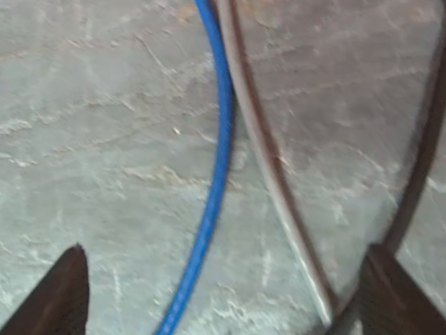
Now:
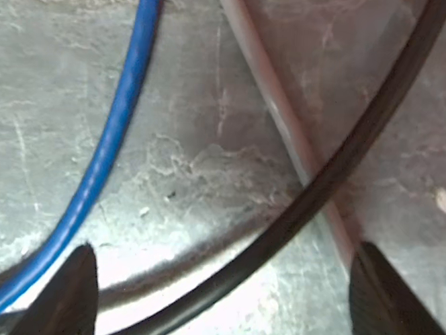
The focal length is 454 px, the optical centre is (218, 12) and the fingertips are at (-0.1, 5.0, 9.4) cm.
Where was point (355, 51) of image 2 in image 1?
[358, 226]
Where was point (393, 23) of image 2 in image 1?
[383, 207]
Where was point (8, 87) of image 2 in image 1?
[111, 241]
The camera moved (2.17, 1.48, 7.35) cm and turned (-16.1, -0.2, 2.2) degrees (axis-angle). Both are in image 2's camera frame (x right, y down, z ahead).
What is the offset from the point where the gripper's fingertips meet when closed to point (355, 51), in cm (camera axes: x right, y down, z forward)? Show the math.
In image 1: (358, 226)
Lens distortion: small, but non-square pixels can throw off triangulation
Estimated depth ≈ 12.5 cm
Right of the camera = (x - centre x) · depth / focal length = (355 - 218) · 12.5 / 454 = 3.8 cm
Down from the camera = (y - centre y) · depth / focal length = (51 - 12) · 12.5 / 454 = 1.1 cm
Offset = (right, down, depth) - fingertips = (3.8, 1.1, 12.5) - (-0.1, 5.0, 9.4) = (3.9, -3.9, 3.1) cm
Would closing now pinch that exact spot? no
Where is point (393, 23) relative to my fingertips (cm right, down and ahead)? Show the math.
In image 1: (383, 207)
Lens distortion: small, but non-square pixels can throw off triangulation
Estimated depth ≈ 12.4 cm
Right of the camera = (x - centre x) · depth / focal length = (393 - 218) · 12.4 / 454 = 4.8 cm
Down from the camera = (y - centre y) · depth / focal length = (23 - 12) · 12.4 / 454 = 0.3 cm
Offset = (right, down, depth) - fingertips = (4.8, 0.3, 12.4) - (-0.1, 5.0, 9.4) = (4.9, -4.7, 3.0) cm
Would closing now pinch that exact spot? no
